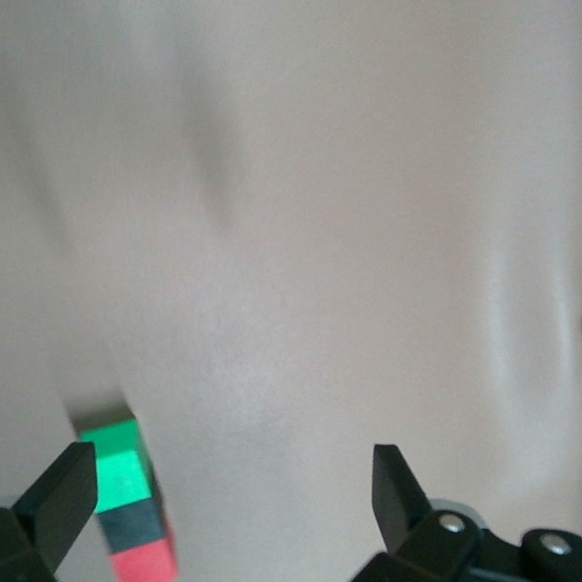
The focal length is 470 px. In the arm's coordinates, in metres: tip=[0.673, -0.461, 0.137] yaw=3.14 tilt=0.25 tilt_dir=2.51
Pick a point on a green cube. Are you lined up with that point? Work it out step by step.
Green cube: at (123, 463)
Spot straight below the gripper: (204, 343)
Gap right in the image ≈ -0.053 m
Gap up in the image ≈ -0.059 m
Image right, in the arm's axes = (cos(yaw), sin(yaw)) = (cos(3.14), sin(3.14)) = (-1.000, 0.002)
Image up, in the arm's axes = (-sin(yaw), cos(yaw)) = (-0.002, -1.000)
Move = gap right × image right + gap up × image up = -0.053 × (-1.000, 0.002) + (-0.059) × (-0.002, -1.000) = (0.053, 0.059) m
Goal = tip + move = (0.673, -0.461) + (0.053, 0.059) = (0.726, -0.402) m
Length of the move = √(0.053² + 0.059²) = 0.079 m
Lined up (within 0.02 m)? 0.079 ≥ 0.02, so no
